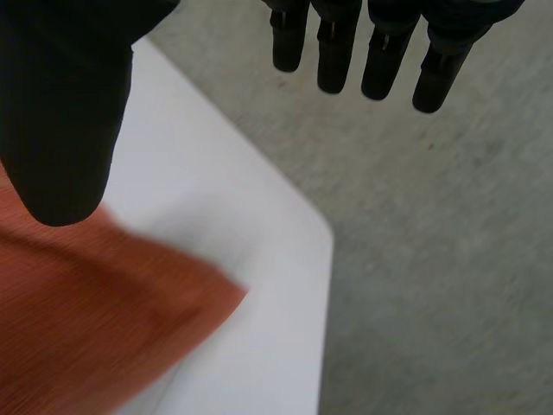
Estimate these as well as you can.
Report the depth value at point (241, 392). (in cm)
24.4 cm
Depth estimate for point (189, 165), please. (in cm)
39.1 cm
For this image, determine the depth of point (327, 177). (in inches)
23.0 in
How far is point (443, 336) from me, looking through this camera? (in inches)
26.0 in
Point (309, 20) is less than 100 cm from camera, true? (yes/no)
yes
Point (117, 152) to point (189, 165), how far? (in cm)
9.1 cm
